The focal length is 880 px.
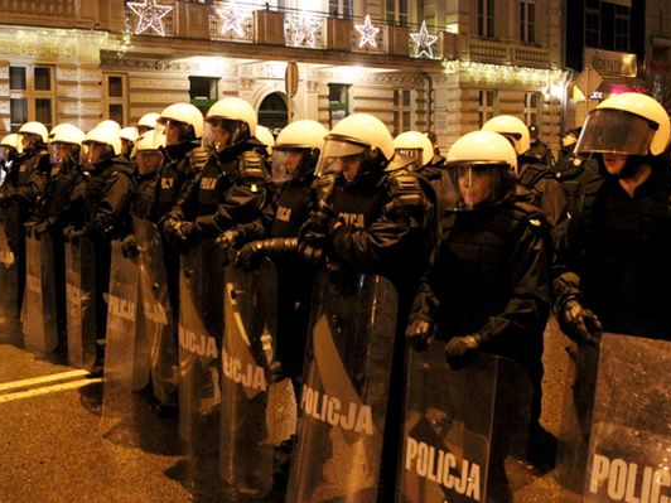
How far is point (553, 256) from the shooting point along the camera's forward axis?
391cm

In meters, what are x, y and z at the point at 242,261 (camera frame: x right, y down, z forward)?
(-0.46, 0.05, 4.42)

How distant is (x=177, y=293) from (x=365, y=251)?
7.25 feet

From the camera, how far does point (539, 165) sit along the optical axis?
651 cm

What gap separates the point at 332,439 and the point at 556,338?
16.0ft

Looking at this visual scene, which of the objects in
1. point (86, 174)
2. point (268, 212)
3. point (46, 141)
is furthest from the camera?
point (46, 141)

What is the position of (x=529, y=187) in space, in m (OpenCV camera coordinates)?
(1.37, -0.45, 6.22)

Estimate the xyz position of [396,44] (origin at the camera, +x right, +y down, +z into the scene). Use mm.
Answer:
(1747, -5907, 25204)

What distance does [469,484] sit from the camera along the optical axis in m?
3.04

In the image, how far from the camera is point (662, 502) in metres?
2.82

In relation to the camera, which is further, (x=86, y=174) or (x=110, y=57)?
(x=110, y=57)

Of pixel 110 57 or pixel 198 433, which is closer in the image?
pixel 198 433

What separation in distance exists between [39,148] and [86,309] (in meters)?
3.28

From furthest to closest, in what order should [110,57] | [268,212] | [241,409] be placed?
1. [110,57]
2. [268,212]
3. [241,409]

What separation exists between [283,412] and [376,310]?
2.52 meters

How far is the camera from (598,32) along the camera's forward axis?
32.4m

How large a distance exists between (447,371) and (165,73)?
1894cm

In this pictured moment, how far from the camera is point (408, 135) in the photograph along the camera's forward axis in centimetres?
757

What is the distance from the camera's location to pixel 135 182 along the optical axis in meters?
7.02

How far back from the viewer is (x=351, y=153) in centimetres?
432

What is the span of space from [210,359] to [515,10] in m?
26.8

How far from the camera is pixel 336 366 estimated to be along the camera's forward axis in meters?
3.63

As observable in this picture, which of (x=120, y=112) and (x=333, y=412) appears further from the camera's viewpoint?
(x=120, y=112)
